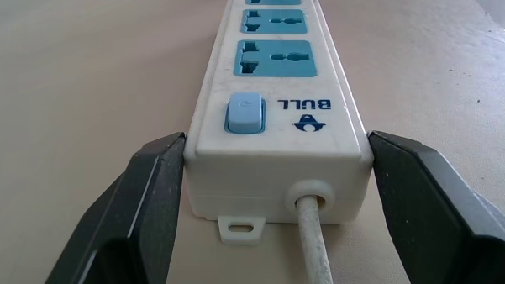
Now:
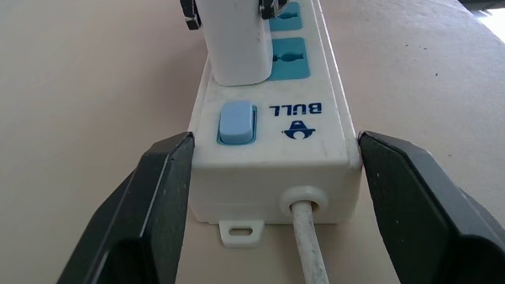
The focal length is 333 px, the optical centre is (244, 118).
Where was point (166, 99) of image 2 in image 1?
hidden
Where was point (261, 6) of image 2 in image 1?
moved
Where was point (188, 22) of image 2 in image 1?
moved
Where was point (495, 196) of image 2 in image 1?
out of view
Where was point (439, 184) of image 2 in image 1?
on the gripper
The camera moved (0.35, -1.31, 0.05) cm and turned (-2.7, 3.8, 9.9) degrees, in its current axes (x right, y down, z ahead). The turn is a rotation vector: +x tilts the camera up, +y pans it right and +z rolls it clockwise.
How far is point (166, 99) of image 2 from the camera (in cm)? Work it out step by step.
Same point in image 1: hidden, so can't triangulate
Depth by eye ≈ 18.6 cm
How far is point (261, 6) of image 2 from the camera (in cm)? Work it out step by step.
Same point in image 1: it moved, so can't triangulate
Depth by eye ≈ 11.1 cm
